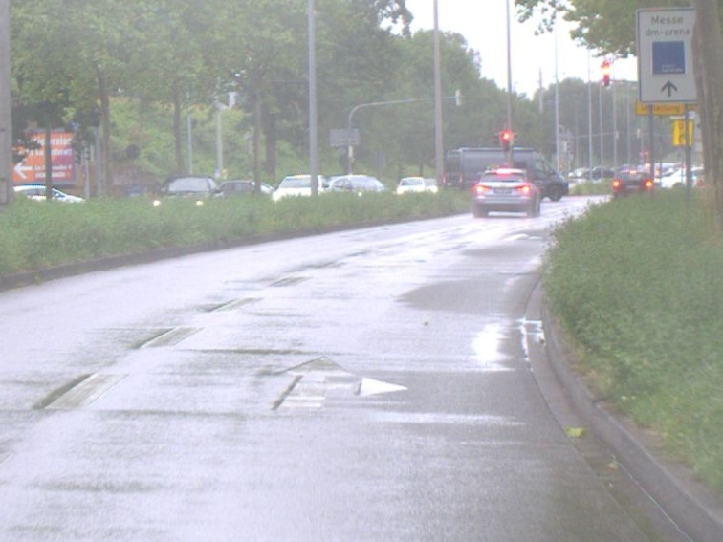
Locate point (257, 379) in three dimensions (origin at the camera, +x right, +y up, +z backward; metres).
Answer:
(-0.53, -0.55, -16.83)

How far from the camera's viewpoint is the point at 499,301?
1683cm

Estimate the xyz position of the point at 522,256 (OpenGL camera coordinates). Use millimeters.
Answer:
(818, 71, -16755)

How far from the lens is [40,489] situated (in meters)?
14.7

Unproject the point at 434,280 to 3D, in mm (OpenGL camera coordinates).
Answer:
(371, -50, -16811)

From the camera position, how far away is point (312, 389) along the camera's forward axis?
1992 centimetres

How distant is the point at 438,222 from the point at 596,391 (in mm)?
3876

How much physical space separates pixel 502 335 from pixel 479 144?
98 cm

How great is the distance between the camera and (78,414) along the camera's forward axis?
1808 centimetres

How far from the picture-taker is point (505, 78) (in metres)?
16.9

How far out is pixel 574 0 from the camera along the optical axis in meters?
16.8

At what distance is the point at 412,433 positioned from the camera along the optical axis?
1696 cm

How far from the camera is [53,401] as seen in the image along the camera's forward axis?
18.9 m

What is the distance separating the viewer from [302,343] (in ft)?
55.7
